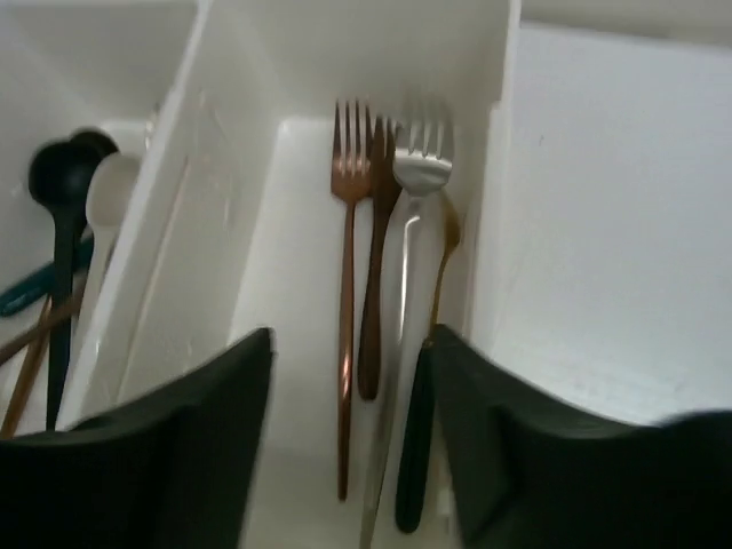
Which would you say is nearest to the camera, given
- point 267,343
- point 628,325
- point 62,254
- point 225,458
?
point 225,458

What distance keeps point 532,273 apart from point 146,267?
18.8 cm

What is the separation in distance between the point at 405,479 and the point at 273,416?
7.6 centimetres

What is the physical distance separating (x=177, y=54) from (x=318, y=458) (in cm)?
23.8

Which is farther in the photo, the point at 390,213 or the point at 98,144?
the point at 98,144

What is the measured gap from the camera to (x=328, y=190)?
0.271m

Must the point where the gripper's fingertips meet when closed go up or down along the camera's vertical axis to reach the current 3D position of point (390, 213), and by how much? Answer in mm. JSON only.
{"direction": "up", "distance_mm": 56}

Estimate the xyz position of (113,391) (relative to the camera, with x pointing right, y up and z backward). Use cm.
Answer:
(-9.9, -4.4, -17.4)

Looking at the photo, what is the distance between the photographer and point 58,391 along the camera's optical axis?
0.789ft

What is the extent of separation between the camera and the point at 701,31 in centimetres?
26.0

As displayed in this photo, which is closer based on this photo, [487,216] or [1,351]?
[487,216]

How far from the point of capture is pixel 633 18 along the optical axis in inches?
10.48

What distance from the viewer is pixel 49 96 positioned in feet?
0.928

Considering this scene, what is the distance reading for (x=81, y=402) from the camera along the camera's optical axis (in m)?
0.160

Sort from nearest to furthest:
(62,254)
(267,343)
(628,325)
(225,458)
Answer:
(225,458)
(267,343)
(628,325)
(62,254)

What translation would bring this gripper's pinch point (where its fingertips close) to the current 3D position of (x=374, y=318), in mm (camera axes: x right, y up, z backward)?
(8, -2, -88)

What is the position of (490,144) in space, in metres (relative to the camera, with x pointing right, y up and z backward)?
(0.046, 0.050, -0.170)

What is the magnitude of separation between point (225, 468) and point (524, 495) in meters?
0.066

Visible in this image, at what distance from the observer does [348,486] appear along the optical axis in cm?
22.2

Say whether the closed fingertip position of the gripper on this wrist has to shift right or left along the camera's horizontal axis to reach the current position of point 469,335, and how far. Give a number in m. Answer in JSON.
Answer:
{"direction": "right", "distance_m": 0.040}

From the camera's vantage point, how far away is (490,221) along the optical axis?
16.4 cm

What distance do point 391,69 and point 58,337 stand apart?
0.764ft

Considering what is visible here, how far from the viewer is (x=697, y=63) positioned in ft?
0.857

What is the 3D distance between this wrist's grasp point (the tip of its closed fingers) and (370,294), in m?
0.094

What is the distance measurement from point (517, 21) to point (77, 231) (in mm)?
260

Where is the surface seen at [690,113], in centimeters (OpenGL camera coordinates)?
(18.2, 9.3, -25.3)
